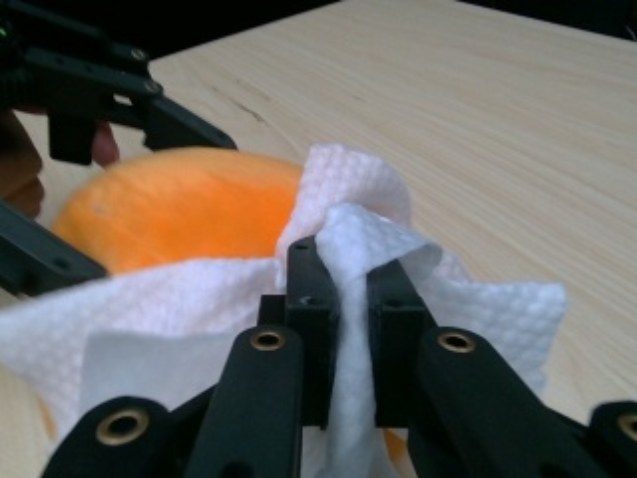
Quick sanity check: pixel (235, 377) more than 10 centimeters out from the camera?
No
Could you check if pixel (598, 140) is closer to the camera than 10 centimeters?
No
Tell me how far it is between pixel (323, 64) and pixel (235, 377).
Somewhere around 41 centimeters.
Distance of pixel (634, 146) from the lens?
Maybe 30 centimeters.
How far is pixel (522, 359) from me, looking through this camera?
That's 10 centimeters.
